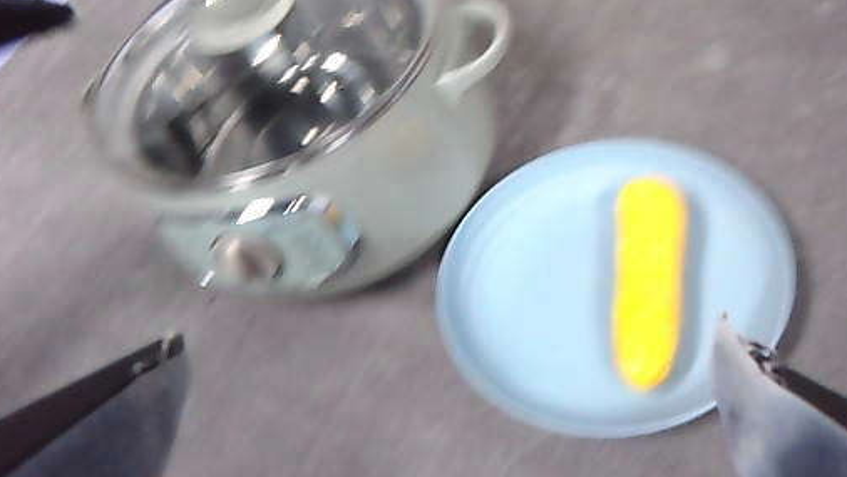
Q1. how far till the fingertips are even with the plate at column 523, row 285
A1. The plate at column 523, row 285: 0.301 m.

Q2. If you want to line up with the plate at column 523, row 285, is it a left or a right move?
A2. Right, I think.

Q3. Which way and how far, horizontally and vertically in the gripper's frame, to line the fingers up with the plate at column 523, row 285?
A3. Move 0.042 m to the right and 0.140 m down.

